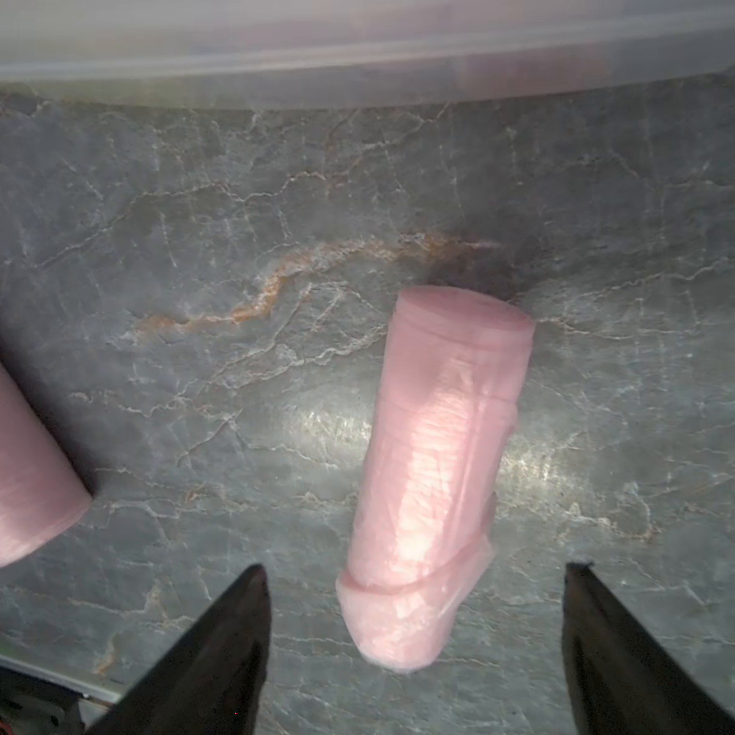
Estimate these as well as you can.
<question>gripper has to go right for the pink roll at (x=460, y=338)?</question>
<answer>Yes.</answer>
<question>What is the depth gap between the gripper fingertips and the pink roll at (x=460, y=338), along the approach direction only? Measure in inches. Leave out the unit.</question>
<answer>2.0</answer>
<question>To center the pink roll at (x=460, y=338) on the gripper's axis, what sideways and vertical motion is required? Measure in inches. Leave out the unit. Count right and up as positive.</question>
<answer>[0.6, 1.5]</answer>
